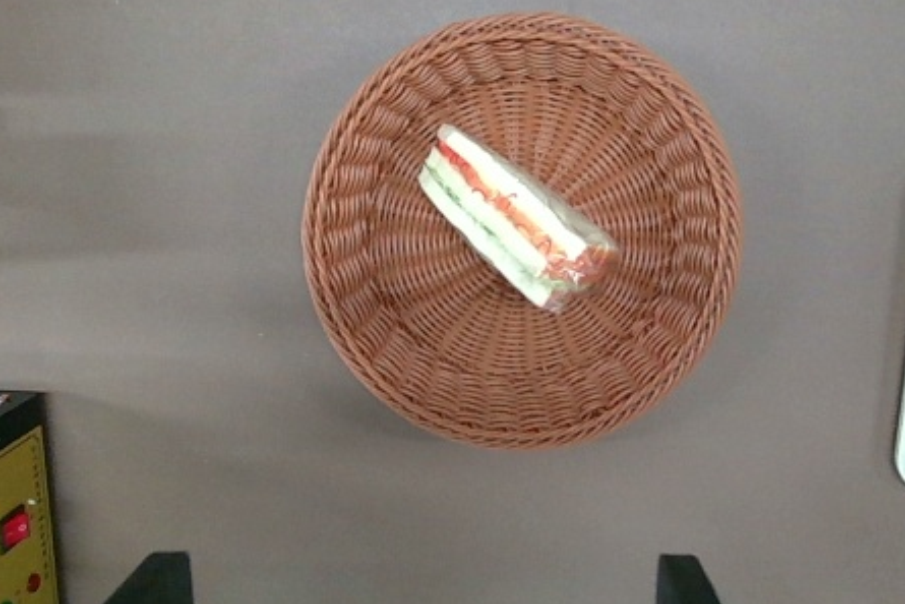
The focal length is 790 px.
Q1. what sideways move puts the gripper in line with the basket at 572,100?
A) left: 2.8 in B) right: 2.8 in
A1. B) right: 2.8 in

Q2. Determine the axial distance between the fingertips and the basket at 572,100.
A) 35.5 in B) 7.4 in C) 3.4 in D) 16.2 in
A2. D) 16.2 in

Q3. How much should the hand move up or down, in its own frame, to line up with the basket at 572,100?
A) up: 5.3 in B) down: 5.3 in
A3. A) up: 5.3 in

